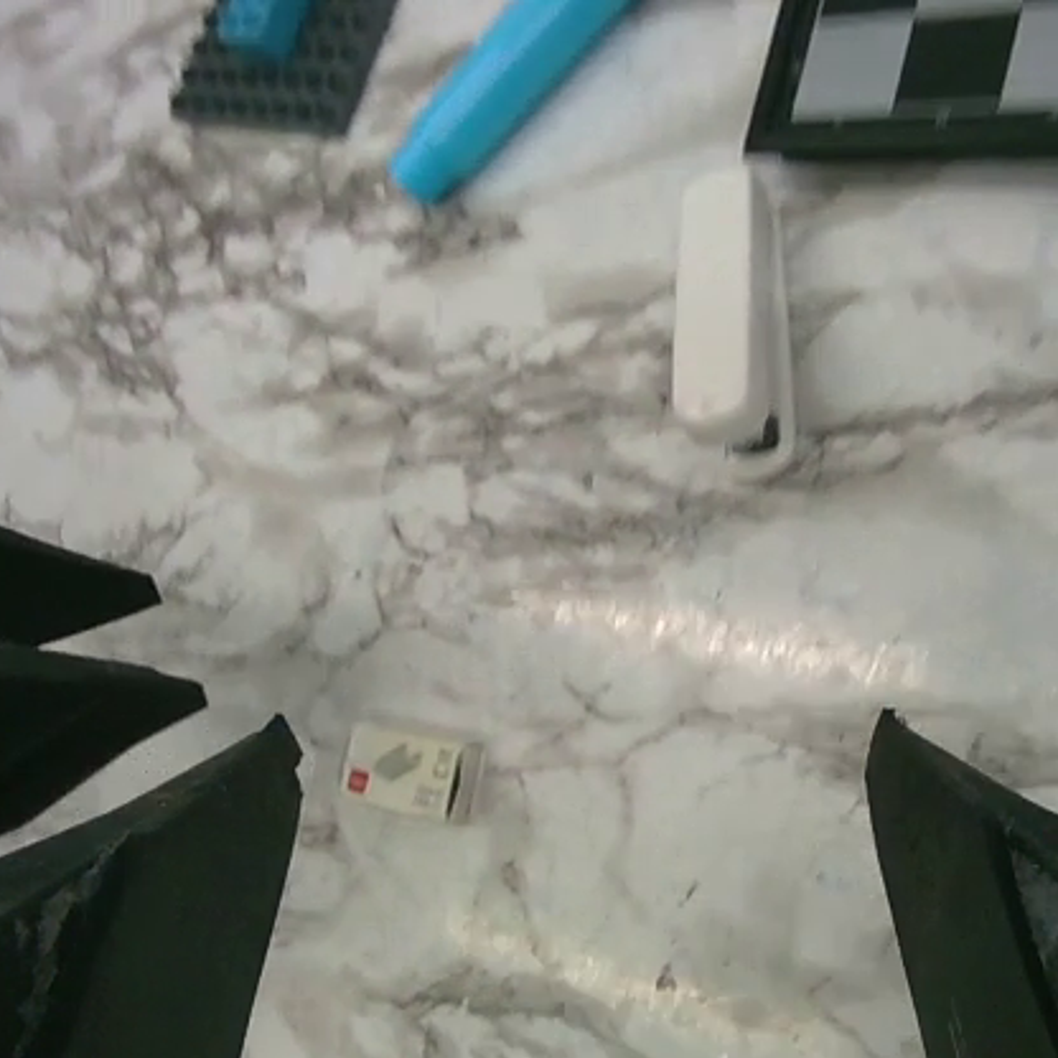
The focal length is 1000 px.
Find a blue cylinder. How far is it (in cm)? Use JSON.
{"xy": [540, 39], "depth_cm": 40.3}
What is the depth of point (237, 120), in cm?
50.8
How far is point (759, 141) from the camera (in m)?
0.355
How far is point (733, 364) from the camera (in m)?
0.312
